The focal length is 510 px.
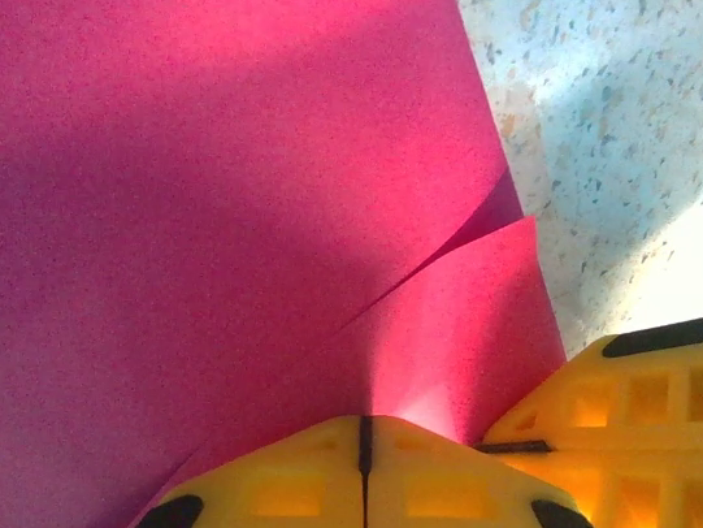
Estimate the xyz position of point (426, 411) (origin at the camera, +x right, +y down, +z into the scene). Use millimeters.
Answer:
(15, 29, 100)

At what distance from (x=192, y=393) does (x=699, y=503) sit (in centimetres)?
7.6

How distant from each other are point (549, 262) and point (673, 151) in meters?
0.042

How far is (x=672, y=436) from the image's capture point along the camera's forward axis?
8.1cm

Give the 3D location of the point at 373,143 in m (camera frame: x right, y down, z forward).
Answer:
(0.003, -0.017, 0.071)

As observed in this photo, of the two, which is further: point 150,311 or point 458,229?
point 458,229

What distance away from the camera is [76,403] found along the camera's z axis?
0.064 meters

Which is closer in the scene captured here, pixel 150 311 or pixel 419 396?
pixel 150 311

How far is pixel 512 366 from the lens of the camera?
0.109 metres

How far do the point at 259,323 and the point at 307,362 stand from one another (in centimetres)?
1.2

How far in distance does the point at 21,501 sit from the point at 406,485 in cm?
4.9

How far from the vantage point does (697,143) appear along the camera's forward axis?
11.7 centimetres

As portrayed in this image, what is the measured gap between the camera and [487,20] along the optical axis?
0.074m

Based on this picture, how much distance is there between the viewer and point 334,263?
75 mm

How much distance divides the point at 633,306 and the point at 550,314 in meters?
0.038

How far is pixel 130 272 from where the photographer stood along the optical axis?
0.061m

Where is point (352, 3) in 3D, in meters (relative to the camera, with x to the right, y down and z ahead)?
(0.000, -0.032, 0.062)

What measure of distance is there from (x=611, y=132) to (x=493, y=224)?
3.4 centimetres

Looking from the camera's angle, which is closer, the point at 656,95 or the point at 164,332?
the point at 164,332

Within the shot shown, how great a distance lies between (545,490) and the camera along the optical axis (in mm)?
63

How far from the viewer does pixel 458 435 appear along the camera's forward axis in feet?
0.359
